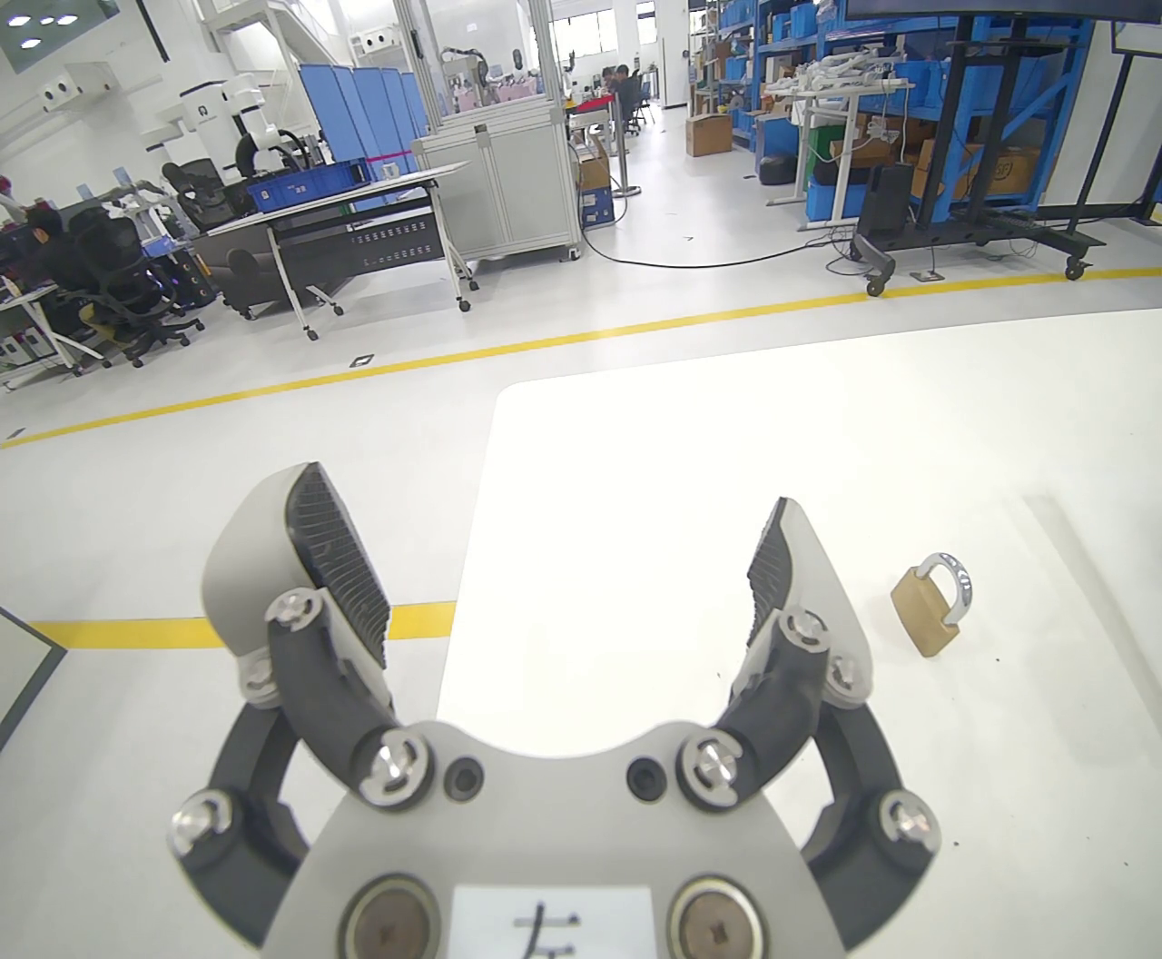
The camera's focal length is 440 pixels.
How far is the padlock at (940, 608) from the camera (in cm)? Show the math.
Real size ≈ 4.2 cm
Edge pixels: (914, 567), (957, 634)
Size in pixels = √((957 - 914)² + (634 - 567)²) = 80 px
Distance from the camera = focal length · real size / size in pixels = 440 · 4.2 / 80 = 23.1 cm
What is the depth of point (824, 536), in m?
0.323
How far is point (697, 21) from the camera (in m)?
5.998
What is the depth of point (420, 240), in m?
2.610
